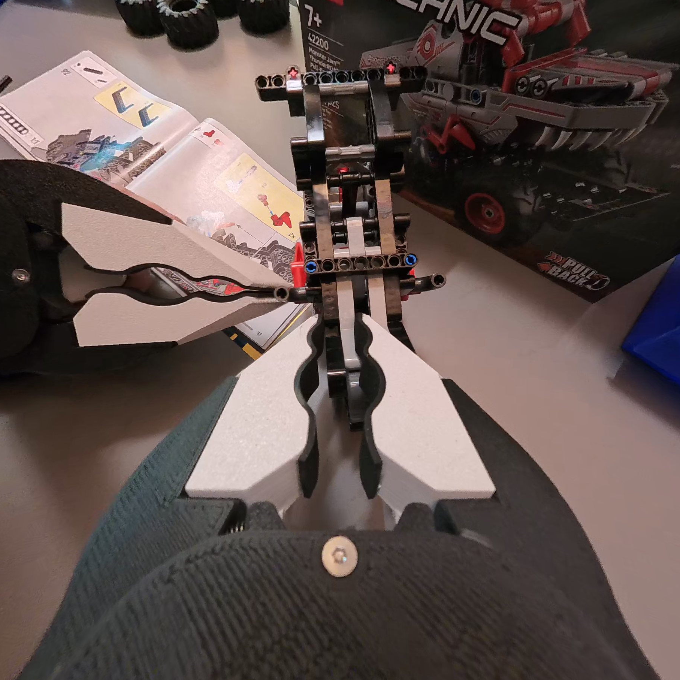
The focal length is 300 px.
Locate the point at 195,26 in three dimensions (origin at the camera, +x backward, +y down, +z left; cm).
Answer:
(-31.4, -31.9, 14.7)

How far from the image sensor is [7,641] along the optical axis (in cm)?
16.0

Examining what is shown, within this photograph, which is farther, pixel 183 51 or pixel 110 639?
pixel 183 51

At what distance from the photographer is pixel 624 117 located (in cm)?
13.7

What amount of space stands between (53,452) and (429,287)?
0.255 m

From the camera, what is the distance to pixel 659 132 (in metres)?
0.134

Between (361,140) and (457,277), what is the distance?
0.420ft

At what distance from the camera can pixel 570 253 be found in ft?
0.660

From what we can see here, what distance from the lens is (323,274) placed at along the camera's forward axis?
0.483 feet

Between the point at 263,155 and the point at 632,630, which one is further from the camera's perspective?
the point at 263,155

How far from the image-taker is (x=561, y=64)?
137 mm

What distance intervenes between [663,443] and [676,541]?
0.054 meters

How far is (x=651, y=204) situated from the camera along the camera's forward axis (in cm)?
15.5

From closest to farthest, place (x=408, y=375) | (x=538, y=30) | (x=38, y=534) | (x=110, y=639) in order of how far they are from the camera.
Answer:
(x=110, y=639), (x=408, y=375), (x=538, y=30), (x=38, y=534)

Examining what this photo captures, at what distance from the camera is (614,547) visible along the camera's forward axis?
169 millimetres

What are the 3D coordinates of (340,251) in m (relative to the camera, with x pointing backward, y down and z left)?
(-0.154, -0.044, 0.000)

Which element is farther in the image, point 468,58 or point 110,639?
point 468,58

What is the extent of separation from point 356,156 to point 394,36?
0.272ft

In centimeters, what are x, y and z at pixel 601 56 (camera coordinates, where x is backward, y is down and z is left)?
(-12.8, -11.8, -10.9)

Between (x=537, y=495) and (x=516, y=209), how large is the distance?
198mm

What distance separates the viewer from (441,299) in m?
0.226

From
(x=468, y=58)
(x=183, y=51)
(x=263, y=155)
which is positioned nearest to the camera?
(x=468, y=58)

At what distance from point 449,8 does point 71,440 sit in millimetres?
322
